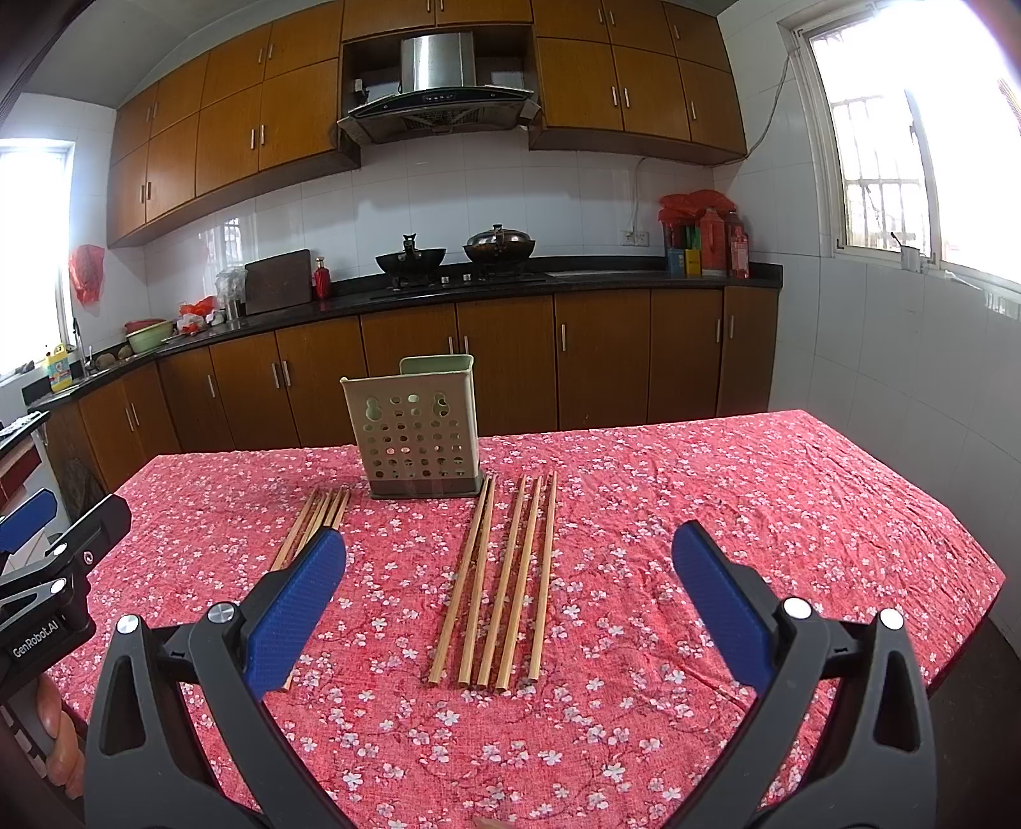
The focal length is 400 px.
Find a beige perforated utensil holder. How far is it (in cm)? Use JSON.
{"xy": [416, 433], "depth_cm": 37.8}
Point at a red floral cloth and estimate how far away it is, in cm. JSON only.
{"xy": [636, 703], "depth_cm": 17.9}
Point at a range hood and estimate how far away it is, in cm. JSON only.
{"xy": [438, 99], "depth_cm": 118.4}
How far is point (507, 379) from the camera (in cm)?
152.2
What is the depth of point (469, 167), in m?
1.671
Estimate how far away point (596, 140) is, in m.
1.501
